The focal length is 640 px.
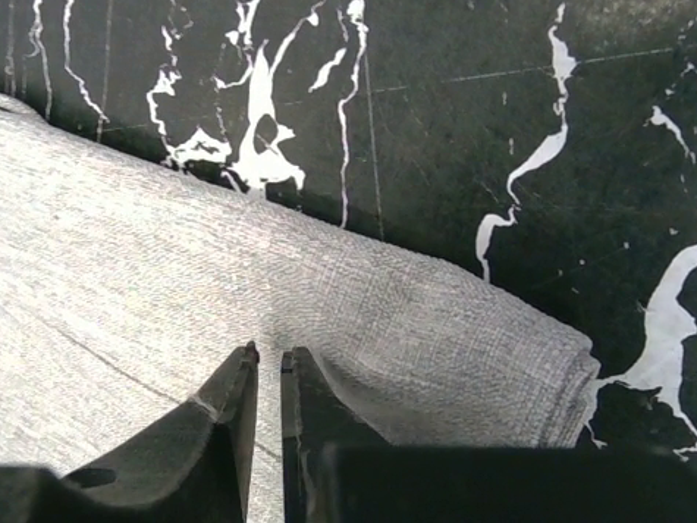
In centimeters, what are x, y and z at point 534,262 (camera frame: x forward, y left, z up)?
(13.4, -3.8, 0.0)

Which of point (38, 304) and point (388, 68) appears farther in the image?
point (38, 304)

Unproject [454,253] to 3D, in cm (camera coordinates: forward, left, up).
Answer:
(14.2, -2.3, 0.2)

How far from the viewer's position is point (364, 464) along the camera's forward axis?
39 mm

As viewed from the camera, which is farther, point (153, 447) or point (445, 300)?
point (445, 300)

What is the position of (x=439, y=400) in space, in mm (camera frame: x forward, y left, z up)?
(130, -18, -28)

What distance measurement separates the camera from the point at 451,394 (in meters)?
0.128

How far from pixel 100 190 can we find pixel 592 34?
0.386ft

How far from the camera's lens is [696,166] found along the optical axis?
0.384 ft

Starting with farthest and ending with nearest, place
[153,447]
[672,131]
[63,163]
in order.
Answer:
[63,163], [672,131], [153,447]

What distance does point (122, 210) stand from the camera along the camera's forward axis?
159 mm

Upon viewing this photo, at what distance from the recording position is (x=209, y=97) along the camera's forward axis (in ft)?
0.525

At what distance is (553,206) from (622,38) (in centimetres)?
3.2

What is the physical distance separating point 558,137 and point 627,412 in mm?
58

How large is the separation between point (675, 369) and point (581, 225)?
3.3cm

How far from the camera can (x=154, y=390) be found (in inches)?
7.18

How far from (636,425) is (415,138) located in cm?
7.5

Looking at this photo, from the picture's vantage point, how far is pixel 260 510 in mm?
173

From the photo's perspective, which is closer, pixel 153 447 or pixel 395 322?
pixel 153 447

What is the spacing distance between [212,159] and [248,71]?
0.083ft

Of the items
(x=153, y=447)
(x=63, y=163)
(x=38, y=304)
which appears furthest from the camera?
(x=38, y=304)

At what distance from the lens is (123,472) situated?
2.85 inches

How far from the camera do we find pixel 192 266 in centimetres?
15.6
